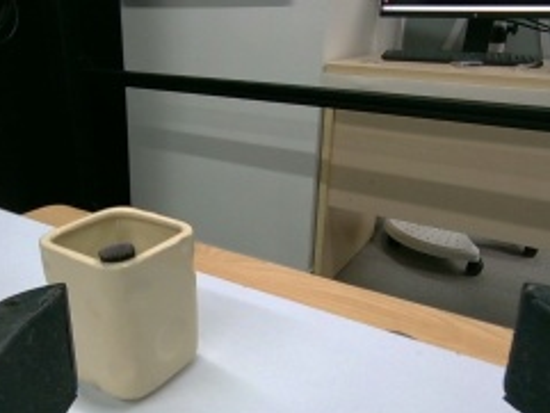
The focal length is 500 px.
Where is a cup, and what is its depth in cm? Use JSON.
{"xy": [119, 254], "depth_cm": 28.4}
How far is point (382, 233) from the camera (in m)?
2.171
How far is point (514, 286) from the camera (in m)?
1.780
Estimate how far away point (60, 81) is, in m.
1.388
